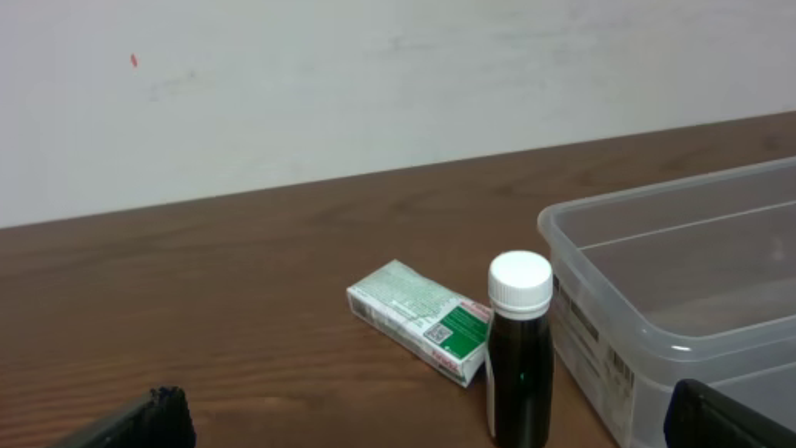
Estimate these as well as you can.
**Determine the left-right offset of the dark bottle @ (519, 357) from the fingertips.**
right: 4.9 centimetres

**Fingertips to the white-and-green box @ (421, 317), what's the distance?**
about 24.0 centimetres

**Along the gripper's pointing direction, would the dark bottle @ (519, 357) lie beyond a 20 centimetres advance? Return a boolean.**
false

